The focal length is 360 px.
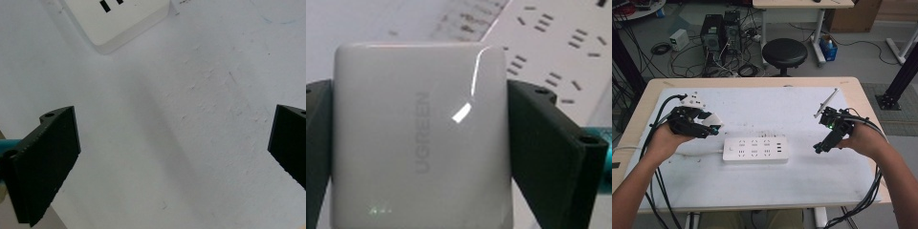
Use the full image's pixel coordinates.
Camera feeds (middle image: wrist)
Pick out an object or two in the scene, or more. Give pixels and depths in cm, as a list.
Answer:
- sockets (567, 37): 27.0 cm

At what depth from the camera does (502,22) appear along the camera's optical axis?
272 millimetres

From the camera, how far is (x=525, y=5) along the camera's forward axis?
0.279m

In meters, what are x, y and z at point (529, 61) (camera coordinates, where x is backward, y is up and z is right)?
(-0.260, 0.037, 0.046)

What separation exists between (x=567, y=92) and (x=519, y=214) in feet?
0.285

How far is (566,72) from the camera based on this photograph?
0.258m

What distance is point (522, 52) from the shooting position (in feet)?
0.860

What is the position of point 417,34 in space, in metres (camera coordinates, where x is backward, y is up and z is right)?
(-0.296, 0.066, -0.035)

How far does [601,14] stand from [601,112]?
0.070m

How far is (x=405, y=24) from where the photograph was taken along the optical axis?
29.9 cm

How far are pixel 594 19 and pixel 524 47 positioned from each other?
0.056 metres

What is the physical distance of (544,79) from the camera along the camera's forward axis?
25.5cm

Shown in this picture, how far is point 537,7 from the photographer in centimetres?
27.9

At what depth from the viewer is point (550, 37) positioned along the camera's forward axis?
0.269 m
